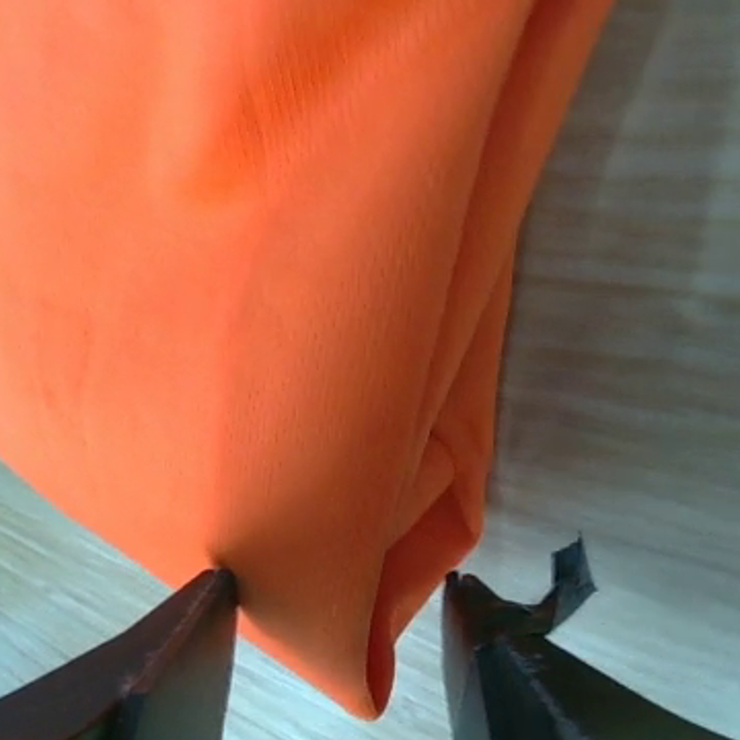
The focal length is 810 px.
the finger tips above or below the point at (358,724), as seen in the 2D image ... Above.
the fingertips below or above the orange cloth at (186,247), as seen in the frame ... Below.
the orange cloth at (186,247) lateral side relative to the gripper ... Left.
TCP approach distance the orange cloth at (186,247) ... 5.5cm.
